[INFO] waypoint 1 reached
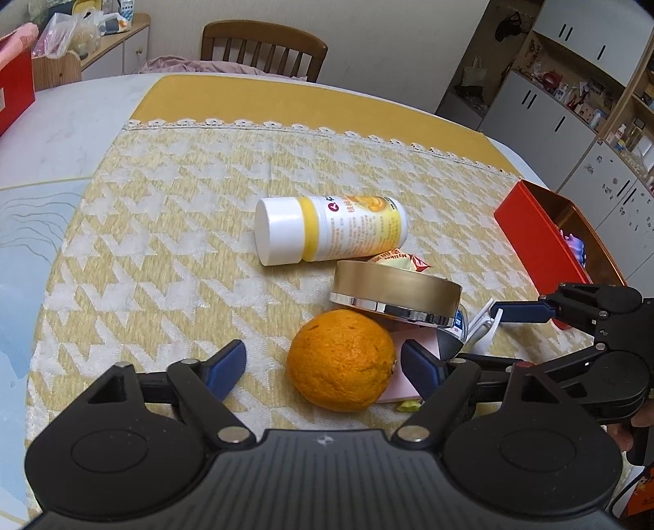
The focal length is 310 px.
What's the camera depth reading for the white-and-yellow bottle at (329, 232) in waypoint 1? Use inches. 7.6in.
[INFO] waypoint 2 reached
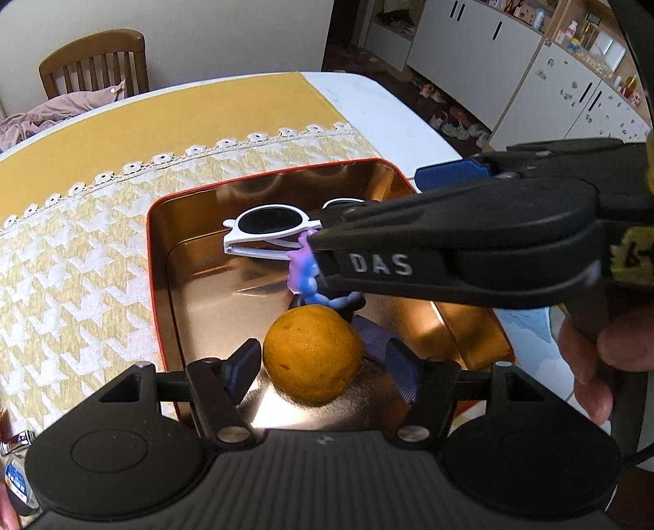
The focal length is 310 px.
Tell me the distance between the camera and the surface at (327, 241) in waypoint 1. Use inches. 7.7in.
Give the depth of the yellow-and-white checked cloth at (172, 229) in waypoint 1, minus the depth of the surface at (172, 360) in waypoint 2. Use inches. 2.5in.
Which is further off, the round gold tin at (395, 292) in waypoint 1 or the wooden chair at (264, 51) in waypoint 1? The wooden chair.
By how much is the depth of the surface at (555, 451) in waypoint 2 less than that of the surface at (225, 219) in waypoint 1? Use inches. 7.2in.
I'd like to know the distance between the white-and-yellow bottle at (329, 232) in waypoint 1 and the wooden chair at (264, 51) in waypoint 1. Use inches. 40.2in.
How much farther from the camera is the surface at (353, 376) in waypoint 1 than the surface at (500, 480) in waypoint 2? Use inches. 3.5in.
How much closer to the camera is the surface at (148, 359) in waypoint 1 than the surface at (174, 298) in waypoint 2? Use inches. 2.0in.
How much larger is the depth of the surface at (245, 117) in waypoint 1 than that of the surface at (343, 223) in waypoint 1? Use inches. 5.3in.
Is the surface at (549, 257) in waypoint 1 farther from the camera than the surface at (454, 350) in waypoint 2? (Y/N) Y.
